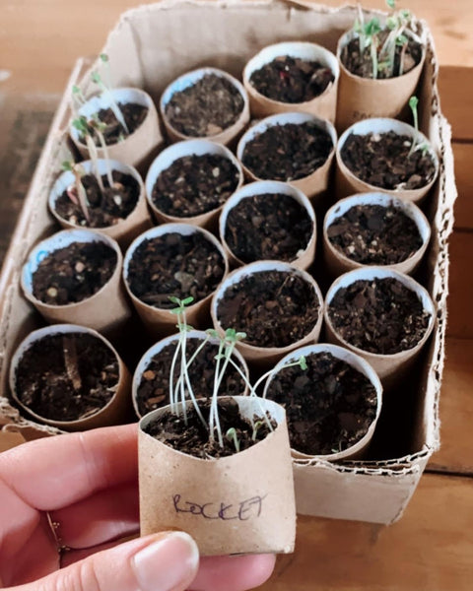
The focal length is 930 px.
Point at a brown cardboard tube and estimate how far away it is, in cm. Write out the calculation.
Pixel: (221, 491)
Edge pixels: (140, 483), (292, 496)
Size in pixels = √((292 - 140)² + (496 - 483)²) = 153 px
Physical size ≈ 4.8 cm
Depth = focal length · physical size / size in pixels = 930 · 4.8 / 153 = 29.2 cm
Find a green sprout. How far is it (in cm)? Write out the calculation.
Pixel: (108, 91)
Edge pixels: (100, 56), (126, 134)
Size in pixels = √((126 - 100)² + (134 - 56)²) = 82 px
Physical size ≈ 3.9 cm
Depth = focal length · physical size / size in pixels = 930 · 3.9 / 82 = 44.2 cm
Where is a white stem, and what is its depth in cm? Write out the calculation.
Pixel: (94, 161)
Edge pixels: (88, 134), (102, 194)
Size in pixels = √((102 - 88)² + (194 - 134)²) = 62 px
Physical size ≈ 2.8 cm
Depth = focal length · physical size / size in pixels = 930 · 2.8 / 62 = 42.0 cm
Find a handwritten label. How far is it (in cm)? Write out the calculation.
Pixel: (221, 508)
Edge pixels: (174, 507), (261, 509)
Size in pixels = √((261 - 174)² + (509 - 507)²) = 87 px
Physical size ≈ 2.7 cm
Depth = focal length · physical size / size in pixels = 930 · 2.7 / 87 = 28.9 cm
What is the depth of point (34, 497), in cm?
34.1
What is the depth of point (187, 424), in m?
0.321
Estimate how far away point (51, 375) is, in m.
0.385
